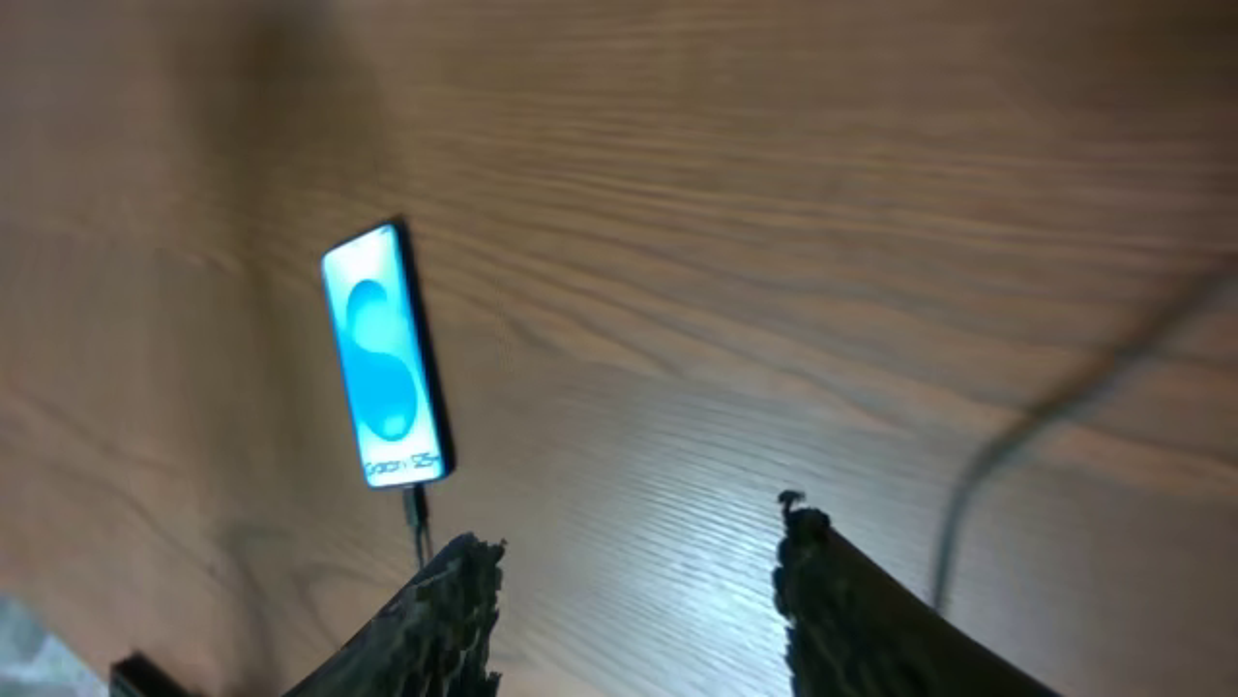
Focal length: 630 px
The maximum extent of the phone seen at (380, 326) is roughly 15.4 centimeters.
